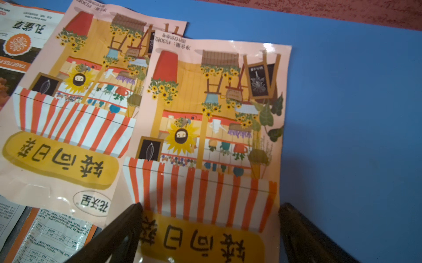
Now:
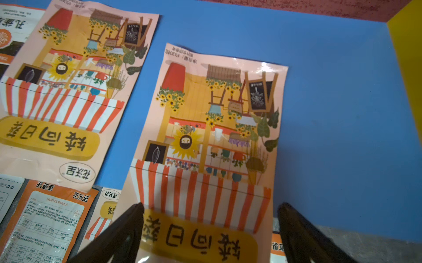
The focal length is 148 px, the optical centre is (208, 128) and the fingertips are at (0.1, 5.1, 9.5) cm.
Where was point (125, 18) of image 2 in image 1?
[149, 24]
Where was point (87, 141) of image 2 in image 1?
[104, 166]
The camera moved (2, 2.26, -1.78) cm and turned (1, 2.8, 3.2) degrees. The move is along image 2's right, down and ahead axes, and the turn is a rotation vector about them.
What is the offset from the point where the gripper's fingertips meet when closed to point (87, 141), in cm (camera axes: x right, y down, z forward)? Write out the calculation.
Same point in image 1: (104, 166)
Lens distortion: small
With the camera's turn undone = (104, 166) rotated by (-1, -2.8, -3.2) degrees = (95, 176)
Parallax in y = 176 - 141 = 35 px
Pixels from centre = 176 - 128 = 48 px
Depth = (focal length * move down - pixels from centre * move ahead) / parallax = (148 * 2.26 - 48 * (-1.78)) / 35 = (334.48 - (-85.44)) / 35 = 419.92 / 35 = 12.0 cm
Right of the camera ~ -9.8 cm
Down from the camera ~ 0.9 cm
Offset = (right, down, depth) - fingertips = (-9.8, 0.9, 12.0) - (0.1, 5.1, 9.5) = (-9.9, -4.2, 2.5) cm
Would closing now pinch that exact spot? no
